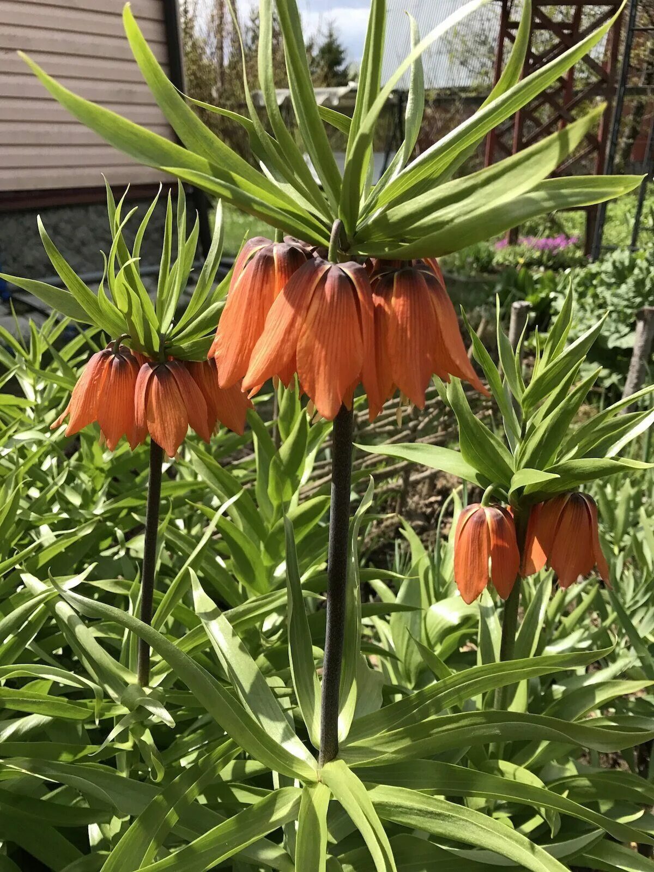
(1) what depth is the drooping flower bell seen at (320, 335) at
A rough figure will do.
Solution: 322 mm
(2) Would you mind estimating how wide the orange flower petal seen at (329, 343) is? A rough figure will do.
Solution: 23 mm
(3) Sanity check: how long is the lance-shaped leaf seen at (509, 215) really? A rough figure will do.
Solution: 92 mm
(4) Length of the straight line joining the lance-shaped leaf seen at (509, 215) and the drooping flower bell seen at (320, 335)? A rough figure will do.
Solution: 77 mm
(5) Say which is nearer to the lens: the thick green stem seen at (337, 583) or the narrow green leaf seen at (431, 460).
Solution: the thick green stem
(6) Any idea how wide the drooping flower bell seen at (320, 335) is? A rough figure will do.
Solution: 49 mm
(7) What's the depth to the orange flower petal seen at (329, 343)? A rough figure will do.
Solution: 323 mm
